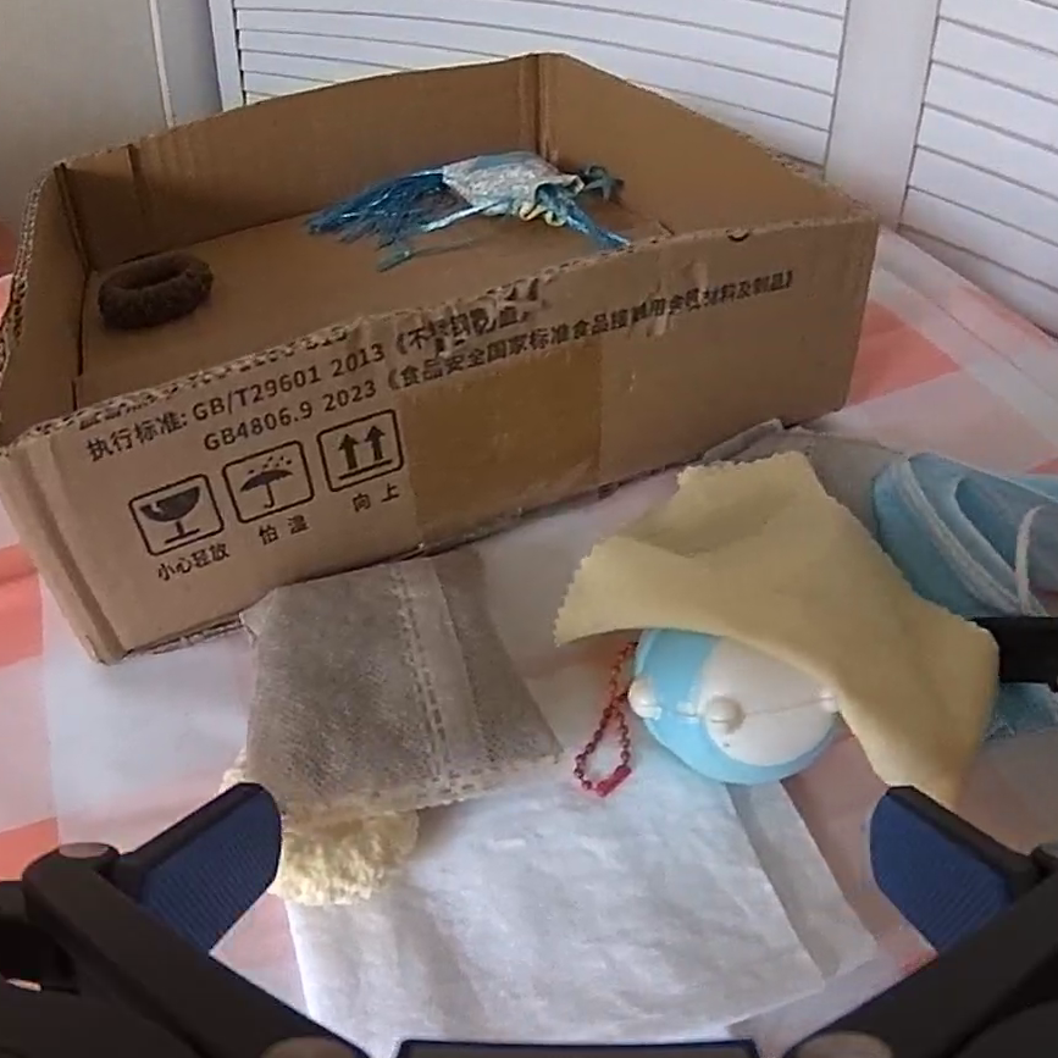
To keep the part of the yellow cloth at (753, 559) in view, which half of the photo should you cover, the right or left?
left
Is the yellow cloth at (753, 559) closer to the image's left edge than to its right edge?
no
